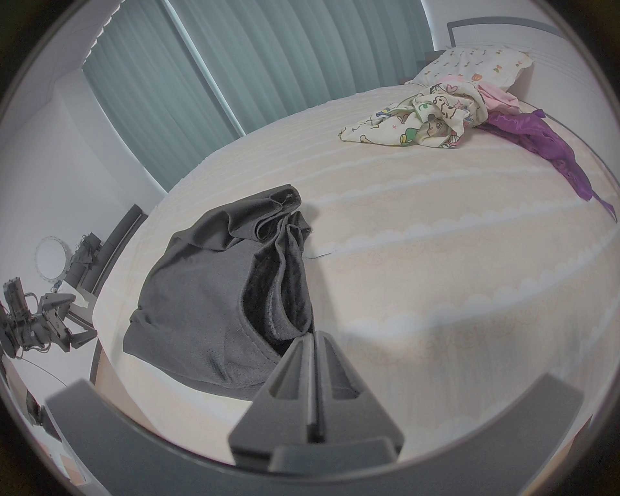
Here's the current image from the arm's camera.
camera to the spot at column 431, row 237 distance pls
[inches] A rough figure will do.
5 inches

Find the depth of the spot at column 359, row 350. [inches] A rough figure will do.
4 inches

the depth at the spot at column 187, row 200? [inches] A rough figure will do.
20 inches

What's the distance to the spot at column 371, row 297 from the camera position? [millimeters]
120 millimeters

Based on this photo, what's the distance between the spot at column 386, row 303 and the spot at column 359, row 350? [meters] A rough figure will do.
0.04 meters

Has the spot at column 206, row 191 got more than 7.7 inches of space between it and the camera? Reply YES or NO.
YES

